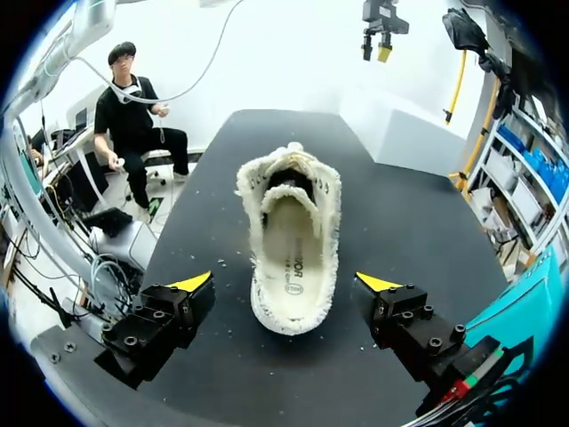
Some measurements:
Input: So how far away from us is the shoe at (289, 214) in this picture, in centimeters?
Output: 22 centimeters
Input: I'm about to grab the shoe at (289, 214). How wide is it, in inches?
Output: 3 inches
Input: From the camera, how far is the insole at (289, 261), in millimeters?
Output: 185 millimeters
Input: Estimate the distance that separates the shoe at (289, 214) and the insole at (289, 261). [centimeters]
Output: 6 centimeters
